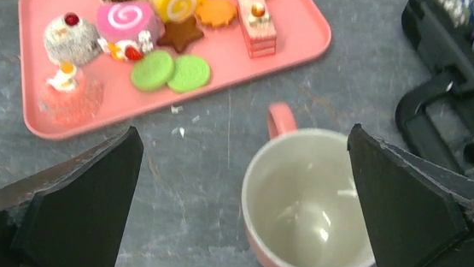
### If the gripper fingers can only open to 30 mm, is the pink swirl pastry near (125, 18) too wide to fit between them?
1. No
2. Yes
2

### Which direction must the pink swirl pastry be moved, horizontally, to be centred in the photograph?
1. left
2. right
2

